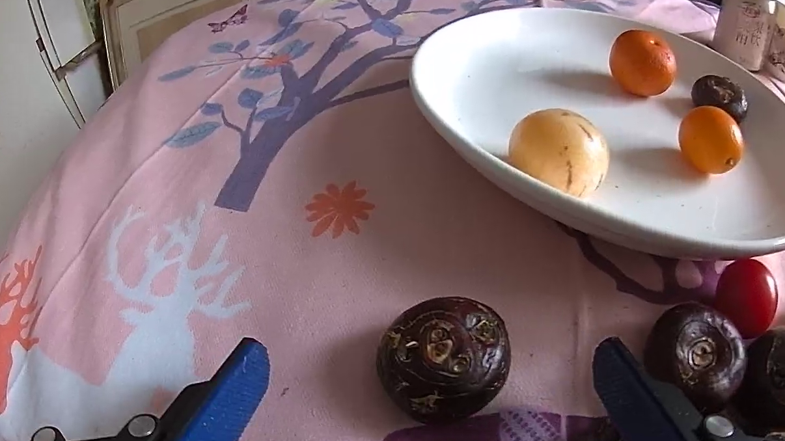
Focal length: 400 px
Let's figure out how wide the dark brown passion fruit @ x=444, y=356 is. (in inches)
approximately 1.6 inches
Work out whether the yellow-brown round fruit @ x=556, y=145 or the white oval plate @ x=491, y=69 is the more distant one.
the white oval plate
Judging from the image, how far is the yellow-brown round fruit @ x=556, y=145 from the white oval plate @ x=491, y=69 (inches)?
approximately 5.0 inches
